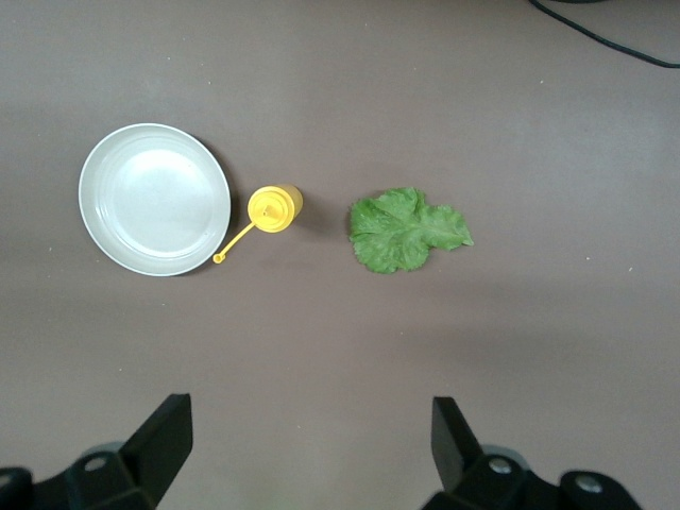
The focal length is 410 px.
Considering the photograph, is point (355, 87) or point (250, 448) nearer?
point (355, 87)

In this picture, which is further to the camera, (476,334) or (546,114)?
(476,334)

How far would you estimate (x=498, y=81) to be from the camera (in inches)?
20.86

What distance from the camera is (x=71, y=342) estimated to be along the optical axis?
59.8cm

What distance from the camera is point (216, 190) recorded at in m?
0.546

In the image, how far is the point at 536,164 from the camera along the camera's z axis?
55.0 cm

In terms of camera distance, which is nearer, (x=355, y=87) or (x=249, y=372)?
(x=355, y=87)

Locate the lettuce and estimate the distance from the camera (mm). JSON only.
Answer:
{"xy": [408, 228], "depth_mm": 556}

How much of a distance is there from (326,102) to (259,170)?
12.5cm

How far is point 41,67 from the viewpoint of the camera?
0.527m

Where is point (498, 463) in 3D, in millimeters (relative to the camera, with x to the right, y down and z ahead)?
(40, 53, 104)

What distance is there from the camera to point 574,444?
2.061ft

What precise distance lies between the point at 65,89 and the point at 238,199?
26.3cm

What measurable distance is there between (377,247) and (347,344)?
151mm

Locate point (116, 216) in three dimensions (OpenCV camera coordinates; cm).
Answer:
(-30.8, -5.5, 55.5)

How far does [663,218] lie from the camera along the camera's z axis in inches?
22.18

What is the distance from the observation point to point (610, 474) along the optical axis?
63.8 cm

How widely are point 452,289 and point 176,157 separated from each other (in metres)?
0.416
